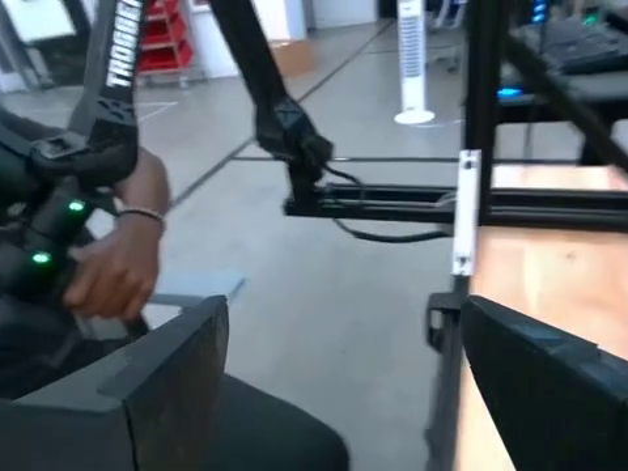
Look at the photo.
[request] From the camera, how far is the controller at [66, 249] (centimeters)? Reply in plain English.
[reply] The camera depth at the controller at [66, 249] is 36.0 cm.
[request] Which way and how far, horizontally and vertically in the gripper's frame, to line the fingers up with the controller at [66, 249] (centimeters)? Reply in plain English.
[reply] The alignment correction needed for the controller at [66, 249] in the tool frame is 22.0 cm left and 8.0 cm down.
